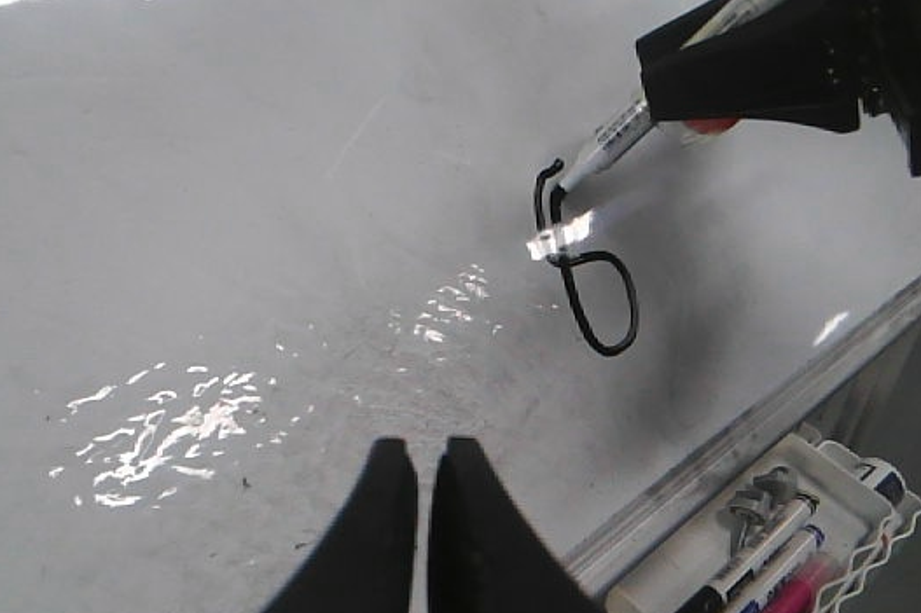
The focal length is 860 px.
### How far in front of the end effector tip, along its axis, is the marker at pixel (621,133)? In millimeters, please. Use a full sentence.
Along where the gripper points, the separation between its tips and the marker at pixel (621,133) is 237mm.

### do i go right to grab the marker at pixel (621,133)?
Yes

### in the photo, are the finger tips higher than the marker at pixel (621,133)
No.

